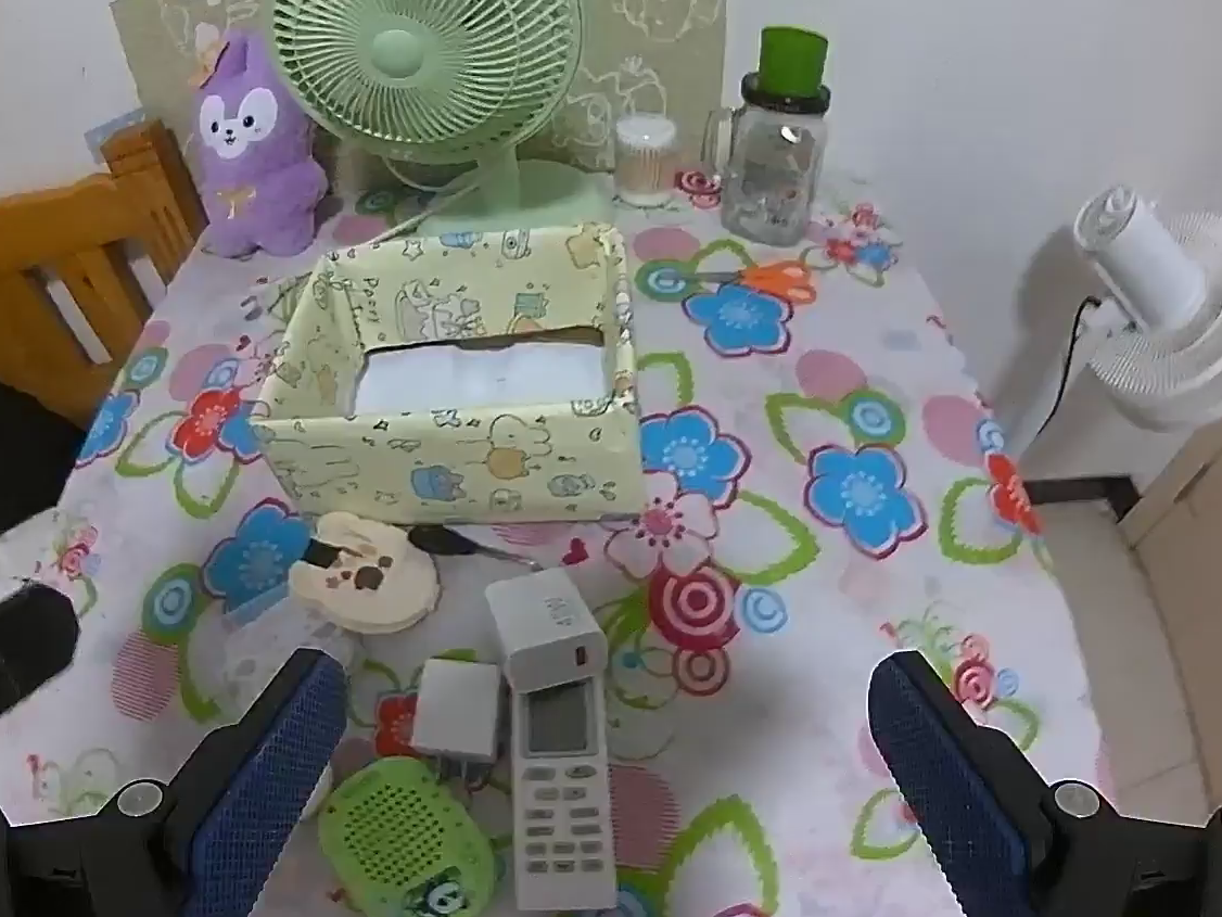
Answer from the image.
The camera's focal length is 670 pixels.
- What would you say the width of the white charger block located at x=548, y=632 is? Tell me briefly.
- Maybe 45 mm.
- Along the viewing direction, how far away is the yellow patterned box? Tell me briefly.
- I'd say 323 mm.
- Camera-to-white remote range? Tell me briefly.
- The camera is 256 mm from the white remote.
